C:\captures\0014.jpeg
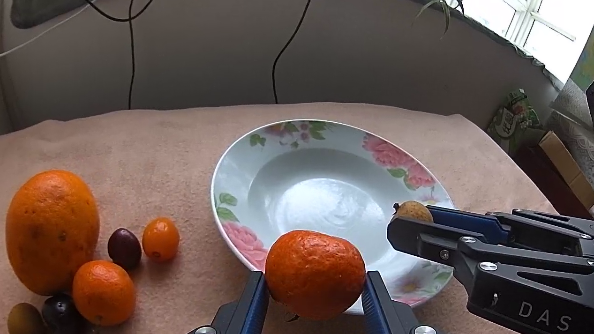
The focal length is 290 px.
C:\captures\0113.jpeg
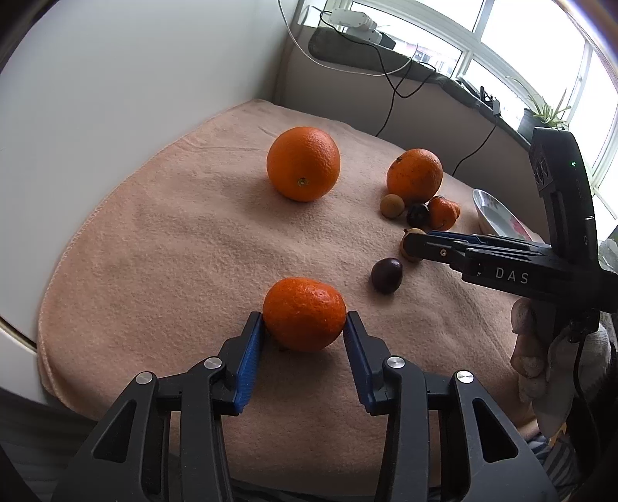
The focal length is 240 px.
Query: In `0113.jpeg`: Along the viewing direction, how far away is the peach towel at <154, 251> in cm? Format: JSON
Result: {"answer_cm": 13.0}
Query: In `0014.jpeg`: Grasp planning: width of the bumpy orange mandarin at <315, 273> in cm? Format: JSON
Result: {"answer_cm": 3.8}
